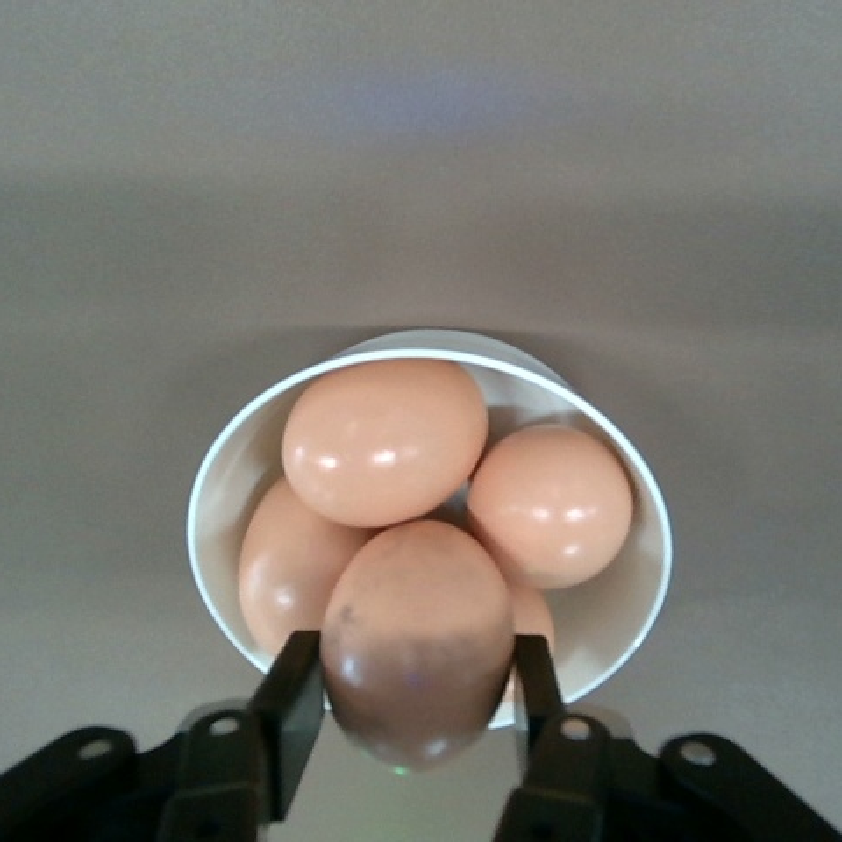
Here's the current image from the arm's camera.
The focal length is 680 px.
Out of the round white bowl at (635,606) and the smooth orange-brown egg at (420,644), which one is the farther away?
the round white bowl
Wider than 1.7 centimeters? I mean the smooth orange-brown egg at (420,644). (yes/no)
yes
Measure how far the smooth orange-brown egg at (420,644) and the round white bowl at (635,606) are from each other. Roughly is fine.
around 0.07 meters
